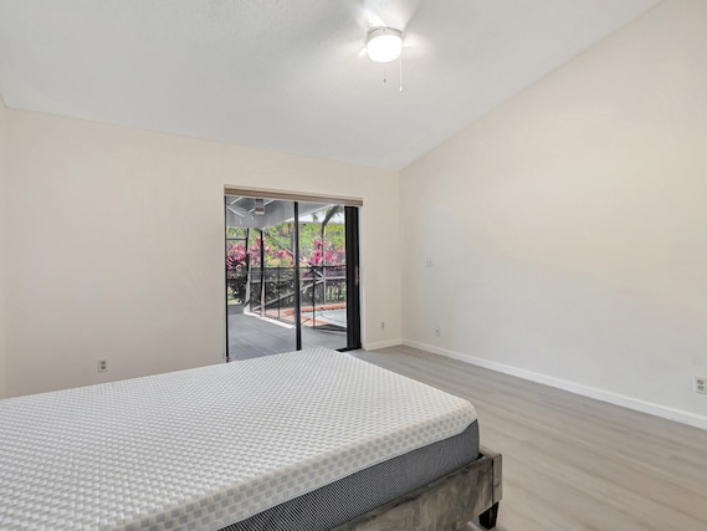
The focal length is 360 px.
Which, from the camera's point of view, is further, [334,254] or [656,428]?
[334,254]

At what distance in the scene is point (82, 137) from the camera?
296 cm

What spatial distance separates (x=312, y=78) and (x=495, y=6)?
4.54 ft

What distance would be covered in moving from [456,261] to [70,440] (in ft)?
11.9

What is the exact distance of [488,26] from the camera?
2.61 metres

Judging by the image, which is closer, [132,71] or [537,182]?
[132,71]

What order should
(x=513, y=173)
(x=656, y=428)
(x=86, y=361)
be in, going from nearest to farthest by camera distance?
(x=656, y=428), (x=86, y=361), (x=513, y=173)

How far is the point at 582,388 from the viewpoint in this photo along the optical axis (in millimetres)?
3054

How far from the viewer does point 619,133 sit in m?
2.82

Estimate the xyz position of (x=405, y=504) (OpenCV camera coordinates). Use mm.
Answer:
(175, 807, 1226)

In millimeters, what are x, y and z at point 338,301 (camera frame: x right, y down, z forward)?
(-205, 483, 4853)

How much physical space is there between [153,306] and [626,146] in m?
4.13

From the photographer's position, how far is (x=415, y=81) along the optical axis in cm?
311

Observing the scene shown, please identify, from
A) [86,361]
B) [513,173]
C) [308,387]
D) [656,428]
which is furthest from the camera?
[513,173]

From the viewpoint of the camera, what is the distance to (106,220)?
10.0 ft

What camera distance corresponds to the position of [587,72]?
299 centimetres

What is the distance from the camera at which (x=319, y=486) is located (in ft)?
3.61

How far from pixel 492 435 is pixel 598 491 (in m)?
0.65

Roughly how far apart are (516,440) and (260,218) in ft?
11.1

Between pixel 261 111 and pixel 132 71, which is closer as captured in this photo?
pixel 132 71

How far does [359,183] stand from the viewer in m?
4.56

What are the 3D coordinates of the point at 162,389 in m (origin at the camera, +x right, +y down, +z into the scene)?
(-0.93, 0.61, 1.75)

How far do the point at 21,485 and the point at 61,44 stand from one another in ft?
8.21
